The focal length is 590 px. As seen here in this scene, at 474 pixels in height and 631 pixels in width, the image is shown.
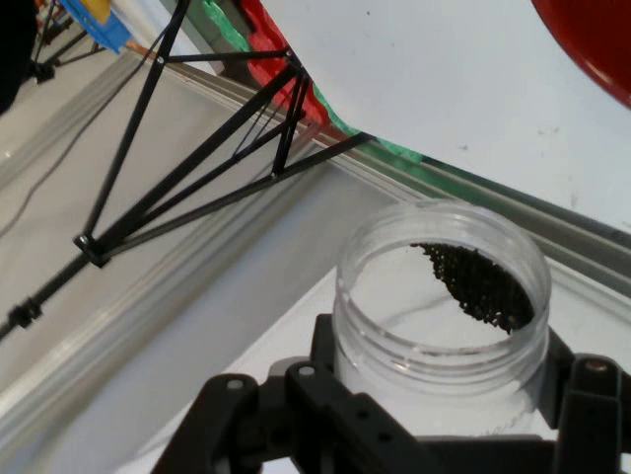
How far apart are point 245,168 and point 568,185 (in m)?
0.945

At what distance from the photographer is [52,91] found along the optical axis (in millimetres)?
2936

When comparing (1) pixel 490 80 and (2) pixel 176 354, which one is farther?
(2) pixel 176 354

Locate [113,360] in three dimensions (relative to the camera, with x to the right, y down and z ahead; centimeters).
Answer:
(-37.3, 22.7, 111.4)

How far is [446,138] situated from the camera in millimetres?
610

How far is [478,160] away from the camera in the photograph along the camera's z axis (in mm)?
589

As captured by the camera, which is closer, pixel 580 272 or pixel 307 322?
pixel 580 272

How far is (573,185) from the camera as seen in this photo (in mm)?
487

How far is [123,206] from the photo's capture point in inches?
65.45

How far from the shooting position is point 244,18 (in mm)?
1012

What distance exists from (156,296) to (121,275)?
238mm

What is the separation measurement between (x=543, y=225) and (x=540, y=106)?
278 mm

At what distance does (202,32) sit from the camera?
4.151 ft

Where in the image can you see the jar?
[440, 307]

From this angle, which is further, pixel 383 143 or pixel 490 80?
pixel 383 143

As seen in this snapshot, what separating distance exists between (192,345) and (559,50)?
2.651ft

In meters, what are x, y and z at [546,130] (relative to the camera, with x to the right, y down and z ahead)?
(0.177, -0.082, 0.458)

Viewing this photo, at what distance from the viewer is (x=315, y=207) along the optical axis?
1118 mm
